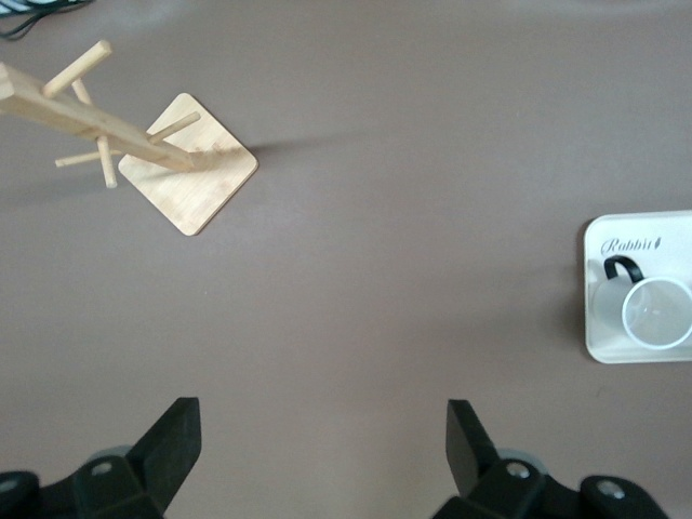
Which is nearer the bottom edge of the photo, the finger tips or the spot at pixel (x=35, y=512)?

the spot at pixel (x=35, y=512)

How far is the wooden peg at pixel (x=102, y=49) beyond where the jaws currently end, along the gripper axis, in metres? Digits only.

0.161

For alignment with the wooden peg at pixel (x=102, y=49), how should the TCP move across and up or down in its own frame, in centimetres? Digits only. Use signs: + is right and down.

(-17.3, -20.8)

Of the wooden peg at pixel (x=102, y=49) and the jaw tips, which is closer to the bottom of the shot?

the jaw tips

